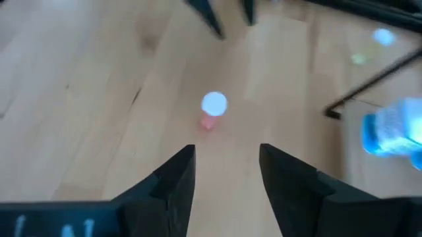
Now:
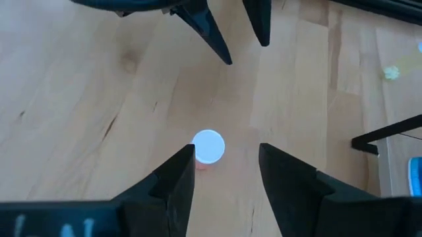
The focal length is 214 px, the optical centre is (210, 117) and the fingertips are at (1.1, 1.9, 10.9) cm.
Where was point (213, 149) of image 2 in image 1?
[218, 102]
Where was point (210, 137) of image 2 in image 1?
[215, 95]
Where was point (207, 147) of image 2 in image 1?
[213, 101]
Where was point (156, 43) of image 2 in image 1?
[170, 28]
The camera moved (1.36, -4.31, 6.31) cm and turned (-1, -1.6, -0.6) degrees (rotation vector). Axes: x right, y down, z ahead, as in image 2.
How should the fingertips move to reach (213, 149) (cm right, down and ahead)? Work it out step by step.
Same point in image 1: (218, 102)
Lens distortion: small
With the camera's turn undone = (218, 102) rotated by (1, 1.6, 0.6) degrees = (224, 98)
Disparity in y = 98 - 149 = -51 px
Pixels from centre = 98 - 117 = -19 px
Depth = (focal length * move down - pixels from centre * move ahead) / disparity = (214 * (-4.31) - (-19) * 6.31) / (-51) = (-922.34 - (-119.89)) / (-51) = -802.45 / (-51) = 15.7 cm
Right of the camera = (x - centre x) * depth / focal length = (213 - 210) * 15.7 / 214 = 0.2 cm
Down from the camera = (y - centre y) * depth / focal length = (149 - 117) * 15.7 / 214 = 2.3 cm
From the fingertips = (right, down, depth) - fingertips = (0.2, 2.3, 15.7) - (1.1, 1.9, 10.9) = (-0.9, 0.4, 4.8) cm
Between the fingers? no
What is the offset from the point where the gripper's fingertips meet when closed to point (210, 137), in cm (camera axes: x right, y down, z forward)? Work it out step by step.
Same point in image 1: (215, 95)
Lens distortion: small
With the camera's turn undone = (215, 95) rotated by (1, 1.6, 0.6) degrees = (221, 91)
Disparity in y = 91 - 137 = -46 px
Pixels from centre = 91 - 117 = -26 px
Depth = (focal length * move down - pixels from centre * move ahead) / disparity = (214 * (-4.31) - (-26) * 6.31) / (-46) = (-922.34 - (-164.06)) / (-46) = -758.28 / (-46) = 16.5 cm
Right of the camera = (x - centre x) * depth / focal length = (210 - 210) * 16.5 / 214 = 0.0 cm
Down from the camera = (y - centre y) * depth / focal length = (137 - 117) * 16.5 / 214 = 1.5 cm
From the fingertips = (right, down, depth) - fingertips = (0.0, 1.5, 16.5) - (1.1, 1.9, 10.9) = (-1.1, -0.4, 5.6) cm
Between the fingers? no
